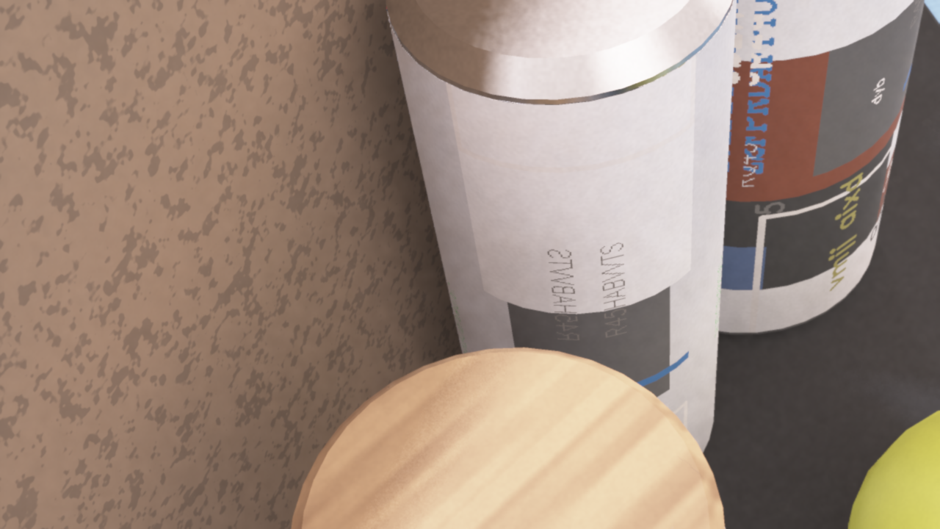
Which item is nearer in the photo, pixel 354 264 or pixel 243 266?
pixel 243 266

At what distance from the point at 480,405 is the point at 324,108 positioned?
2.30 inches

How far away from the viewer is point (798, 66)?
236 mm

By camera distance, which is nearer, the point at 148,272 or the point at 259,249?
the point at 148,272

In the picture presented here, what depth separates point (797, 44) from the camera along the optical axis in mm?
232

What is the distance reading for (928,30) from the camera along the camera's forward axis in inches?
14.25

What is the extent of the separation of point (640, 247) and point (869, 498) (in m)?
0.069

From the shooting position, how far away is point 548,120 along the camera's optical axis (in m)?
0.185

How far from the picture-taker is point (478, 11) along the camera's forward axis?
18.8cm

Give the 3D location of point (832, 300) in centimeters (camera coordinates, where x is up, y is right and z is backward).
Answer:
(-0.8, 8.4, -30.2)

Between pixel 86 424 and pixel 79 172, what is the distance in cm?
3.7

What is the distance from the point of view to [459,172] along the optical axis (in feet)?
0.667

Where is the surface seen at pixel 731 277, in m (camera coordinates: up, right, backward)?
(-0.003, 0.057, -0.287)

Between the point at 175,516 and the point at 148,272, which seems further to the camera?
the point at 175,516

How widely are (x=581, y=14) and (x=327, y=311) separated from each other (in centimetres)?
7.6

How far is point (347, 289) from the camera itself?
0.236 metres

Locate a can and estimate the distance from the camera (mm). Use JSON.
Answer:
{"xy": [579, 177], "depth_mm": 194}

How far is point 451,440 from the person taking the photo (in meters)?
0.177
